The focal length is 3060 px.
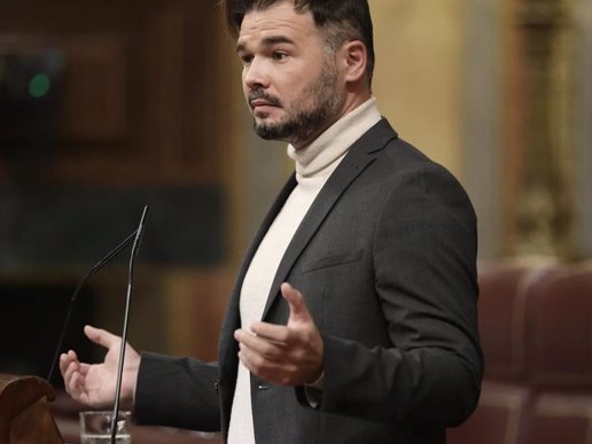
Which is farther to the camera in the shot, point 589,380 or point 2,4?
point 2,4

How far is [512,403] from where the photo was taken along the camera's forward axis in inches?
272

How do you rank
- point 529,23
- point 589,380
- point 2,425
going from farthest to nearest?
point 529,23, point 589,380, point 2,425

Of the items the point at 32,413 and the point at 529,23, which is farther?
the point at 529,23

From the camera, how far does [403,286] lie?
350cm

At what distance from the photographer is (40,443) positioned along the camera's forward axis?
340 cm

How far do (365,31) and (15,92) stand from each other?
21.9 ft

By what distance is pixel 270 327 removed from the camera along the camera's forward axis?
3053 mm

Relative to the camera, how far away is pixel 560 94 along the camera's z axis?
9.94 meters

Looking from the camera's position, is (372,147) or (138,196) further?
(138,196)

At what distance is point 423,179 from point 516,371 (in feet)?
10.9

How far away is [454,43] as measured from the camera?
35.2 ft

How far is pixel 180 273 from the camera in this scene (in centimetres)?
1069

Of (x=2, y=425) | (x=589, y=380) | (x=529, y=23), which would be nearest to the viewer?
(x=2, y=425)

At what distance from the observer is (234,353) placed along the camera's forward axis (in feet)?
12.7

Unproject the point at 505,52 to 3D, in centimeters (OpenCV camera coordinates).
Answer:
(72, -59, 1057)

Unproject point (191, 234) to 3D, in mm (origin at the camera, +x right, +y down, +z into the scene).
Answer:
(-374, 45, 10889)

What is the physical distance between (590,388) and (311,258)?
2925 mm

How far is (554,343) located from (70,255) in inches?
166

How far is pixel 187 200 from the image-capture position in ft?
35.9

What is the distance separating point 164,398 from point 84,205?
673cm

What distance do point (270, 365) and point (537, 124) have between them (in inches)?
263

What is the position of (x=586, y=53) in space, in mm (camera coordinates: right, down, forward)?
(967, -561, 10185)
